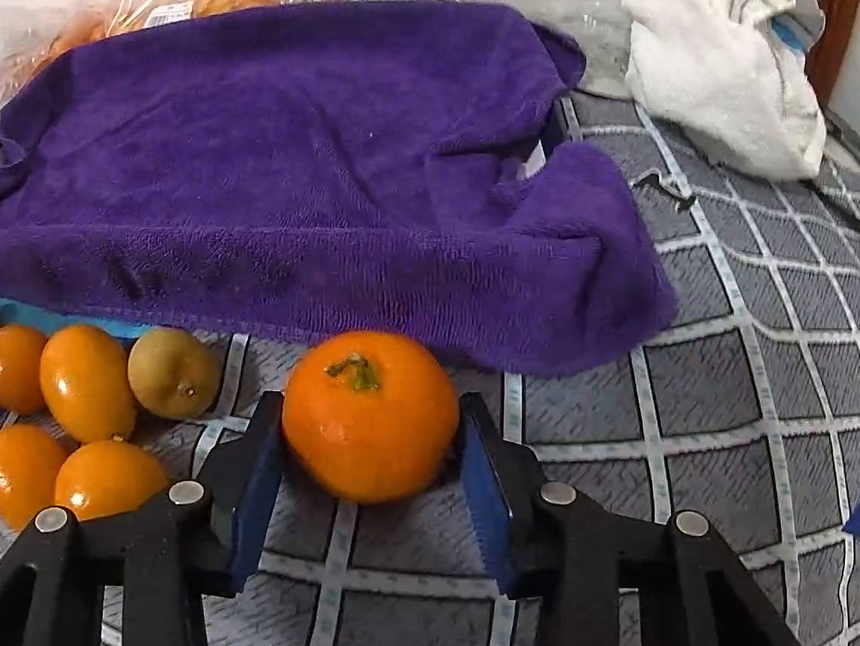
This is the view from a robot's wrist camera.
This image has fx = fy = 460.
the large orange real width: 0.04 m
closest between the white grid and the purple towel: the white grid
